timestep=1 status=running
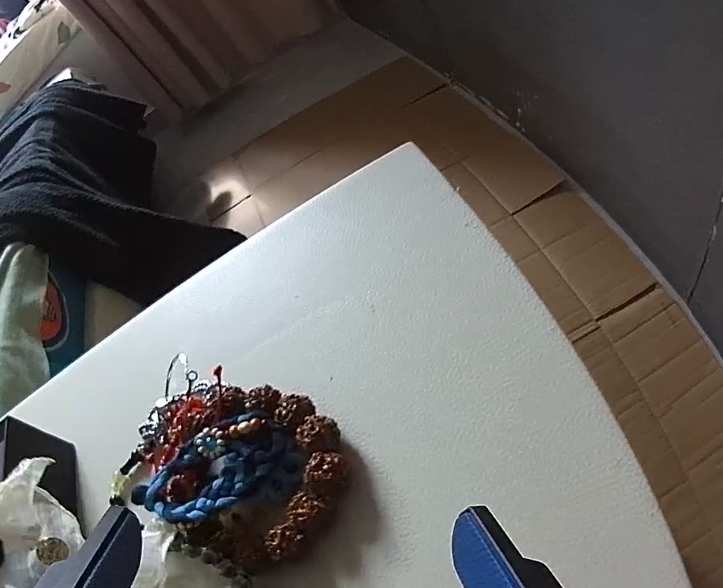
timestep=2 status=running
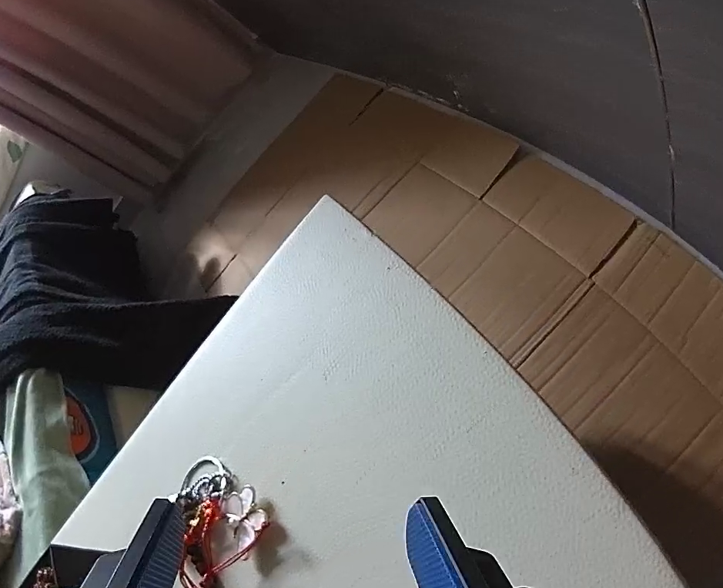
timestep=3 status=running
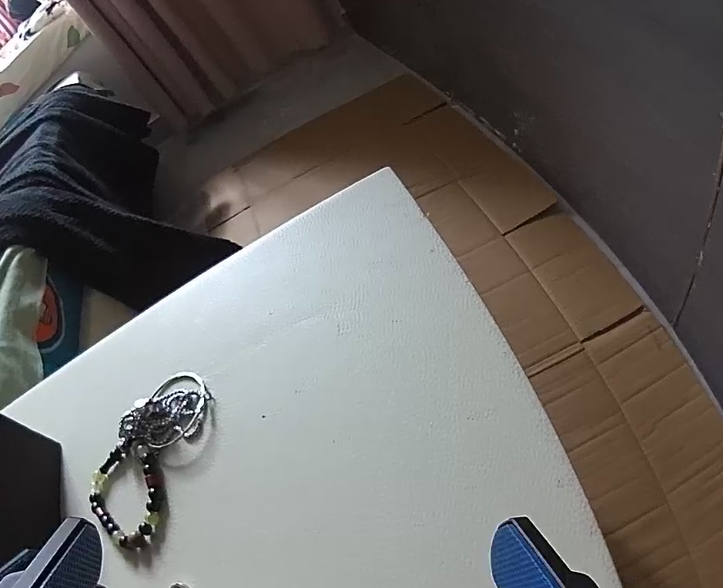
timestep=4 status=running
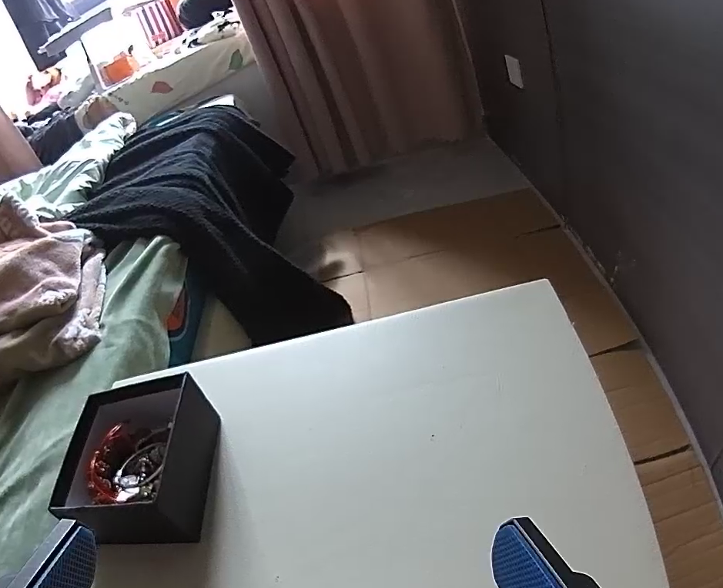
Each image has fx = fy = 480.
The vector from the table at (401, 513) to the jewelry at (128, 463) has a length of twenty-one centimetres.
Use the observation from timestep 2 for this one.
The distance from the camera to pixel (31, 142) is one hundred twelve centimetres.
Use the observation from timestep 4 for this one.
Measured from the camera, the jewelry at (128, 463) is thirty-one centimetres away.
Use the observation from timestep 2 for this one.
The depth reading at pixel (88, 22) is one hundred six centimetres.
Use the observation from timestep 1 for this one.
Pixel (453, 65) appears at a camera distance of ninety-seven centimetres.
